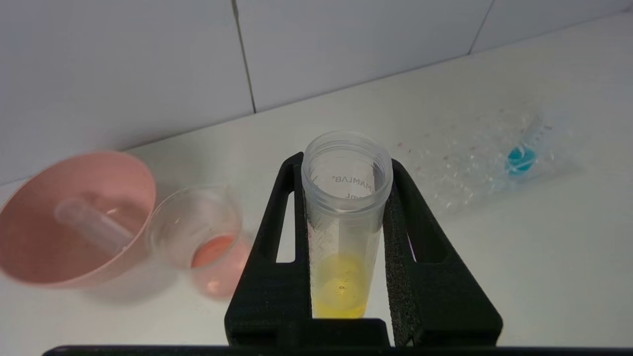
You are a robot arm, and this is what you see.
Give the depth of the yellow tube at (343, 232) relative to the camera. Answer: around 11.3 cm
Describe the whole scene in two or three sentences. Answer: A black gripper is seen from above over a pale work surface, with a clear tube upright between its fingers. On the left are a pink bowl and a clear cup, and on the right is a piece of clear bubbly plastic with a small blue item. A plain, light-coloured wall or panel with dark seams runs along the back.
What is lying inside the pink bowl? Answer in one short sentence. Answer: A translucent, tube-like object is lying inside the pink bowl.
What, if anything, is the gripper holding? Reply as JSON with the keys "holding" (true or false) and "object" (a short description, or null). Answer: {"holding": true, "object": "clear tube with a yellow lower end"}
